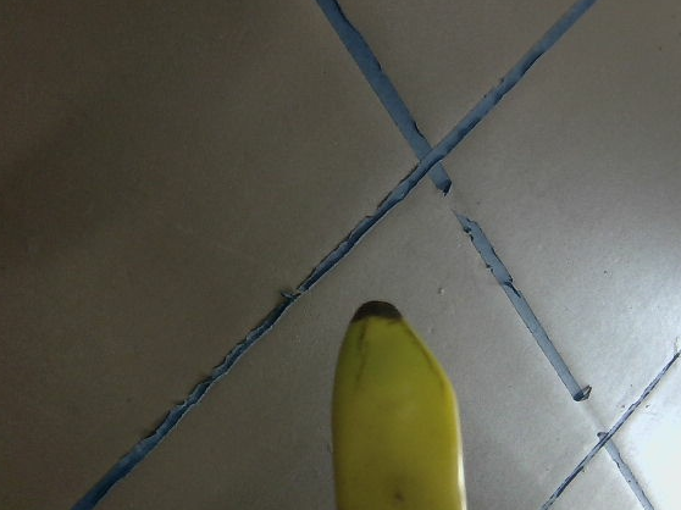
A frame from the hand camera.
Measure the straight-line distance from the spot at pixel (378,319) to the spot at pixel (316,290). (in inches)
approx. 7.1 inches
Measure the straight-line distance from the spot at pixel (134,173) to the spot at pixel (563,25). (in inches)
approx. 10.1 inches
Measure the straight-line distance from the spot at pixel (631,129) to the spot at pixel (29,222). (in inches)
approx. 15.0 inches
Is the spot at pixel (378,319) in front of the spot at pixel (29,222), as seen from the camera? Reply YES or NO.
YES
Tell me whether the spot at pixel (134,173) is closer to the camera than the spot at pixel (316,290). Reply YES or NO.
YES
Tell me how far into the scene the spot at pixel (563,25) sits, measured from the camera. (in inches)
approx. 13.1 inches
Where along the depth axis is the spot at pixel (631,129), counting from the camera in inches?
approx. 15.7 inches
